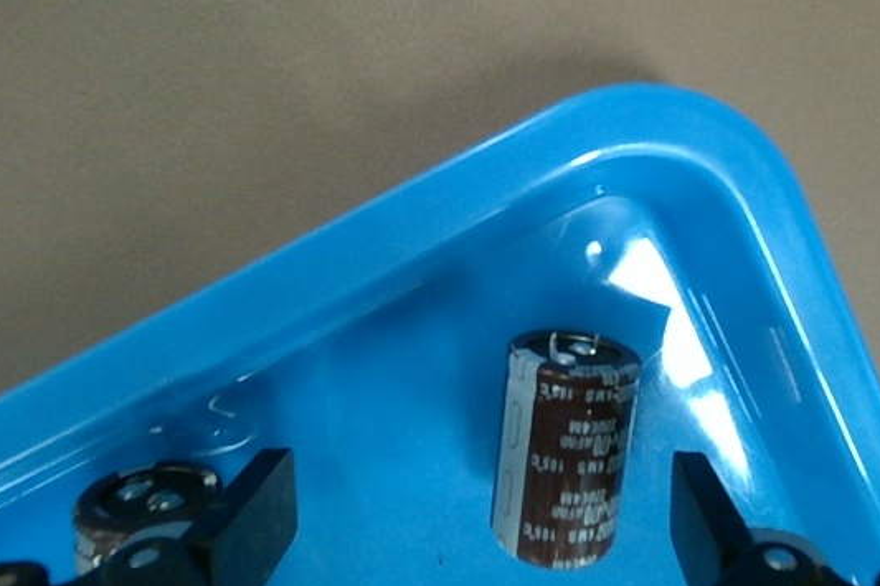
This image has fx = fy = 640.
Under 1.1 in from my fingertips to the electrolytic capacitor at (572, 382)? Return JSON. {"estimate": false}
